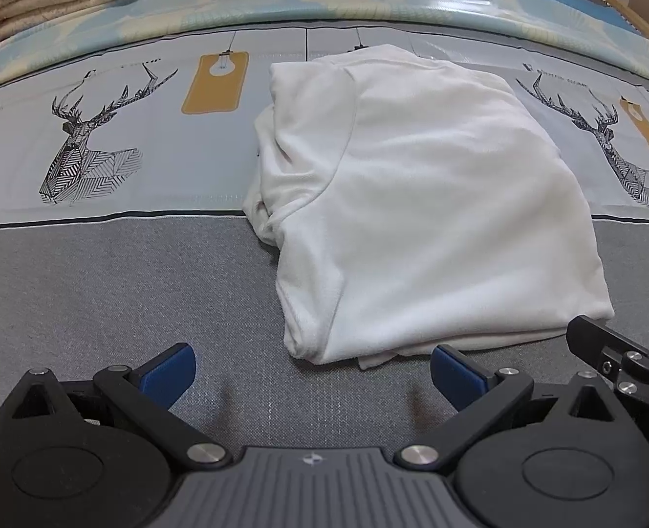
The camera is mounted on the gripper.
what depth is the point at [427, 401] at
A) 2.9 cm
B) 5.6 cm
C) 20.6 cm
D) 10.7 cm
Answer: C) 20.6 cm
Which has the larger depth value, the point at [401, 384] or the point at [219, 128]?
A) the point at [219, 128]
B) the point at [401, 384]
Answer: A) the point at [219, 128]
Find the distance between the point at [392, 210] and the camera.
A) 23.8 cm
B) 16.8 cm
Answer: A) 23.8 cm
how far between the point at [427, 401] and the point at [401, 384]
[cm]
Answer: 2.0 cm
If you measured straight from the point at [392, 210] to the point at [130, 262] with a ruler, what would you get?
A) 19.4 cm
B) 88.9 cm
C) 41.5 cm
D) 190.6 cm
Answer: A) 19.4 cm
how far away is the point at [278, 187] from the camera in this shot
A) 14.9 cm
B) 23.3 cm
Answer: B) 23.3 cm
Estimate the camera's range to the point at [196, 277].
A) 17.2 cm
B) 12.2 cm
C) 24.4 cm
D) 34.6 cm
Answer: C) 24.4 cm
